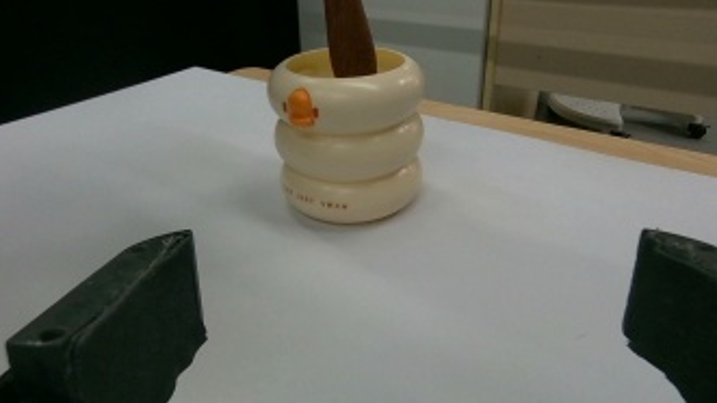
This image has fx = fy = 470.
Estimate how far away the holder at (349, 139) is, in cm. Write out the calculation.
Actual size ≈ 9.5 cm
Opposite edges: (276, 135), (421, 135)
Size in the image = 421 − 276 = 145 px
Distance = focal length × actual size / size in the image = 470 × 9.5 / 145 = 30.8 cm
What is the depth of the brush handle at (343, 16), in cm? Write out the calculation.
Actual size ≈ 2.4 cm
Opposite edges: (326, 19), (365, 14)
Size in the image = √((365 − 326)² + (19 − 14)²) = 39 px
Distance = focal length × actual size / size in the image = 470 × 2.4 / 39 = 28.9 cm
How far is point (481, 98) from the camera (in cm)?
154.9
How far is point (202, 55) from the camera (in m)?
1.362
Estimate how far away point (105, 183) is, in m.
0.385
